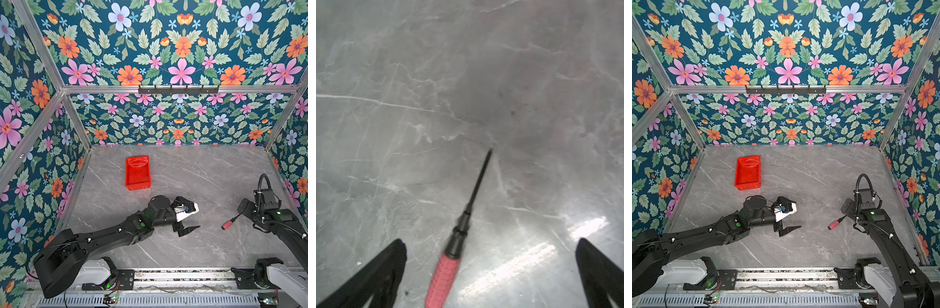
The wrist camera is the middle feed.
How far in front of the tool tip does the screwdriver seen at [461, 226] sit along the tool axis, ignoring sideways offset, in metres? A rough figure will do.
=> approximately 0.06 m
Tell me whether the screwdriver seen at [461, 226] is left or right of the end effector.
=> left
